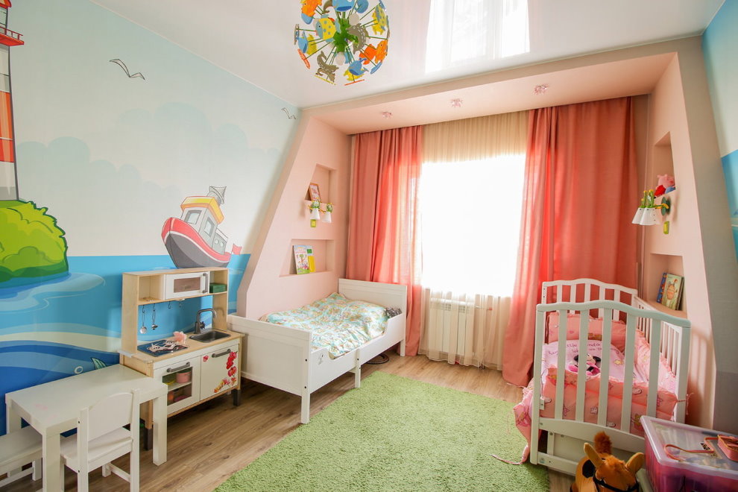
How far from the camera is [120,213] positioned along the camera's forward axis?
2.48 metres

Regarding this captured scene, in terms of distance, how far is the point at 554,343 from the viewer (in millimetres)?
3117

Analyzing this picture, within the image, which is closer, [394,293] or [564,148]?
[564,148]

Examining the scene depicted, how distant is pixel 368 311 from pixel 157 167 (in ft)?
7.74

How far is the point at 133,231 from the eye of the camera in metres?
2.56

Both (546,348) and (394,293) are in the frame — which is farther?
(394,293)

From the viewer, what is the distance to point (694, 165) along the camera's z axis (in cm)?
212

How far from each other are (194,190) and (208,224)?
1.04 ft

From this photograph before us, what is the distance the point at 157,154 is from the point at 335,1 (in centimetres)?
195

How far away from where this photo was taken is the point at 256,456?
2.28m

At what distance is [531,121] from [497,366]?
8.52 ft

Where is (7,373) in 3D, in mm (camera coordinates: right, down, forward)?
(-2070, 727, 2004)

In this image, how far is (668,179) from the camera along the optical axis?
2.60 metres

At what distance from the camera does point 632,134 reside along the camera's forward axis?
124 inches

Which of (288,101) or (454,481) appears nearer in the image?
(454,481)

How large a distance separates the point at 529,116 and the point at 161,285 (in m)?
3.68

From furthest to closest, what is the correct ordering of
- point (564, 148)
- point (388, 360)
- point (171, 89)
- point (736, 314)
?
1. point (388, 360)
2. point (564, 148)
3. point (171, 89)
4. point (736, 314)

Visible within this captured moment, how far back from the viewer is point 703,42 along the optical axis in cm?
228

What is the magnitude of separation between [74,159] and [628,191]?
14.3 ft

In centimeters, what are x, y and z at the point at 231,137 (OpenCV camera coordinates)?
(-126, -99, 321)

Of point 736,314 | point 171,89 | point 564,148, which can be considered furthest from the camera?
point 564,148

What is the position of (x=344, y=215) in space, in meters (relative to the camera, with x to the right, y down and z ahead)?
(-0.33, -0.41, 4.75)

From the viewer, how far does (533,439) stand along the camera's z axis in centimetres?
218
